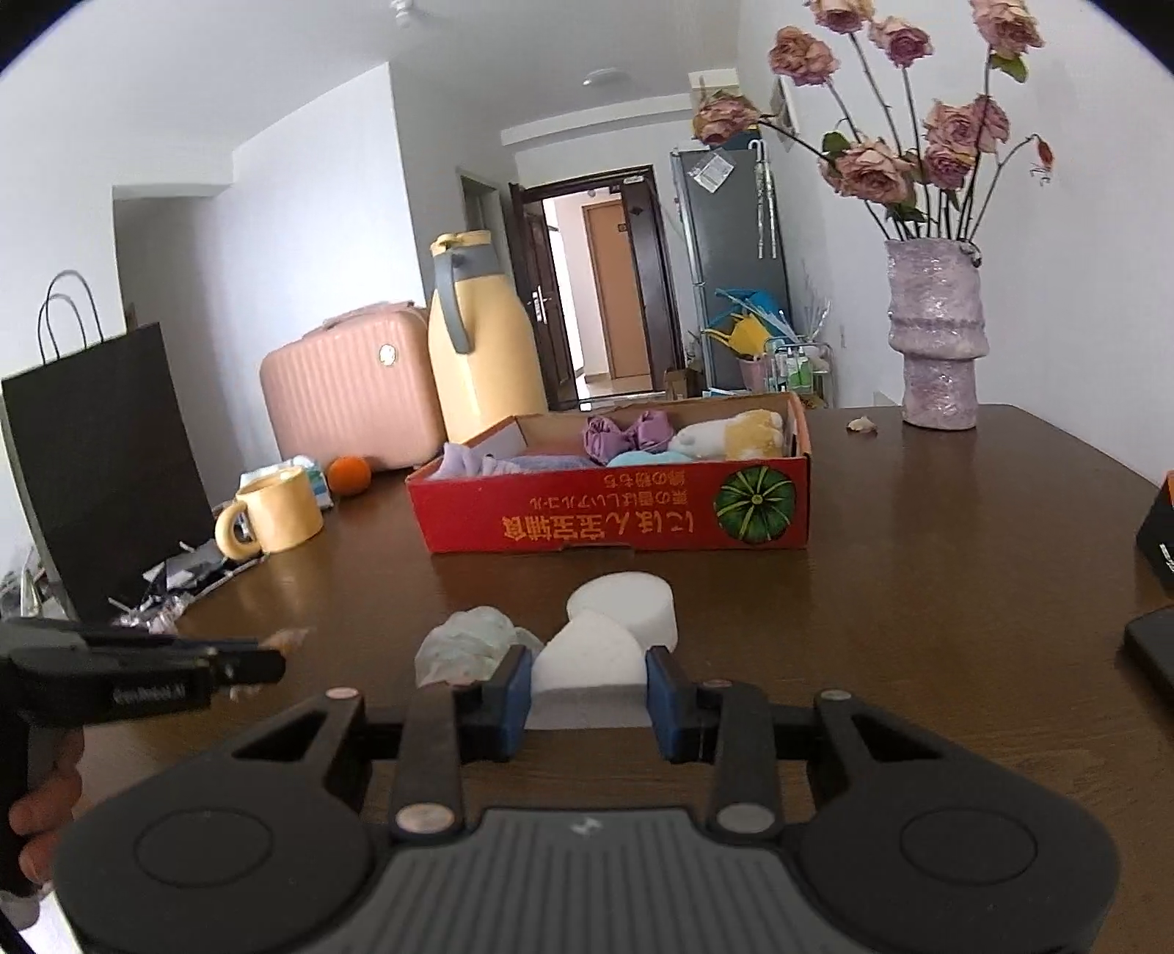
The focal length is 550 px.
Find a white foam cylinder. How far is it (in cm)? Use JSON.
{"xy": [637, 601], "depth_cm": 29.0}
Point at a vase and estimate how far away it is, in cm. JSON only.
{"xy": [935, 312], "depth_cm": 50.9}
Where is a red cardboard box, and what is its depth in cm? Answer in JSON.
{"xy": [706, 505], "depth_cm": 38.1}
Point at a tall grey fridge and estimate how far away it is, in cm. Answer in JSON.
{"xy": [719, 220], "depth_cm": 268.5}
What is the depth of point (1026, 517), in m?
0.344
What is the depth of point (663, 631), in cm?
28.1
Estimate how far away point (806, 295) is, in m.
2.284
